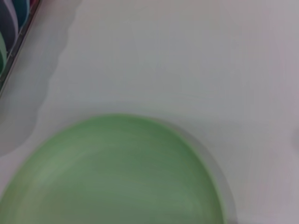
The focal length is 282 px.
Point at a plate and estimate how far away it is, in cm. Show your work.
Location: (112, 173)
Opposite edges: (20, 169), (206, 169)
Size in pixels = 206 - 20 = 186 px
Actual size: about 17.7 cm
Distance = focal length * actual size / size in pixels = 282 * 17.7 / 186 = 26.8 cm
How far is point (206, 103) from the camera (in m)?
0.269
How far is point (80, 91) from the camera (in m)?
0.318
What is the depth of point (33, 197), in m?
0.269
